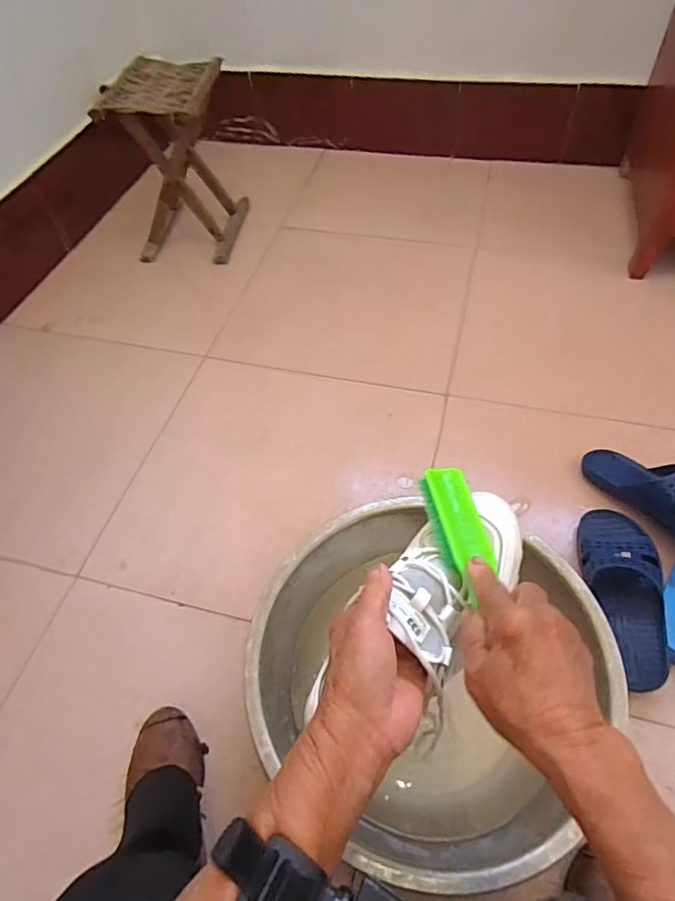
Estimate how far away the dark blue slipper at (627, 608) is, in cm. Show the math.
Opposite edges: (589, 511), (661, 687)
True size across the line of sight ≈ 26.3 cm
Apparent size = √((661 − 589)² + (687 − 511)²) = 190 px
Focal length ≈ 540 px
Distance from the camera = focal length × true size ÷ apparent size = 540 × 26.3 ÷ 190 = 74.7 cm
